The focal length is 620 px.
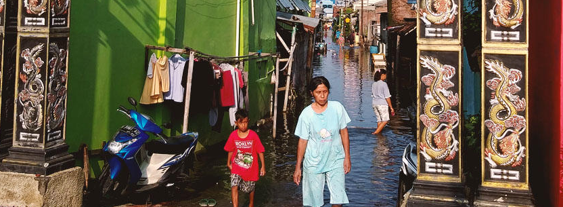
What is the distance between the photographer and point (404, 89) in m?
26.4

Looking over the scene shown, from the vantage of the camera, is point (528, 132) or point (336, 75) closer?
point (528, 132)

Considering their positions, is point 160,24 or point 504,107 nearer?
point 504,107

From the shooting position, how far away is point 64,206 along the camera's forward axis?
21.0 feet

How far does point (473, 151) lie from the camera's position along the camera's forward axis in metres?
6.43

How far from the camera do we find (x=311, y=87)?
600cm

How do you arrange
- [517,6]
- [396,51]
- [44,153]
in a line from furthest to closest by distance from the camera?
[396,51]
[44,153]
[517,6]

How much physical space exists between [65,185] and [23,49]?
1462 mm

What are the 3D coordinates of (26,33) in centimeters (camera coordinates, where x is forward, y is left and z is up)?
(636, 261, 71)

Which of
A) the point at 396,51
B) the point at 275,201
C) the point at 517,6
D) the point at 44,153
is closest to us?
the point at 517,6

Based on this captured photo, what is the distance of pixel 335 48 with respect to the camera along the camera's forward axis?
72.0 metres

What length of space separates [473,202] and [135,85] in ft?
20.1

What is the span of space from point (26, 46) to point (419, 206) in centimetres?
422

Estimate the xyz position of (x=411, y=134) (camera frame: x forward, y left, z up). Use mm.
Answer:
(15010, -3160, -742)

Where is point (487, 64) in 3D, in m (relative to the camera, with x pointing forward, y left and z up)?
(5.14, -1.72, 0.33)

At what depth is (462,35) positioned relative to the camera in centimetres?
526

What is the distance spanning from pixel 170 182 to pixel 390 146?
6380 millimetres

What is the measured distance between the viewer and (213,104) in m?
11.6

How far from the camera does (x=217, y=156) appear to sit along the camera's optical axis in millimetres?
11992

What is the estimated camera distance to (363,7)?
6584 cm

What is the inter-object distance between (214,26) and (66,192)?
7107 mm

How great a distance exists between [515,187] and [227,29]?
957 cm

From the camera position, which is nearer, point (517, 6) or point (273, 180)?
point (517, 6)
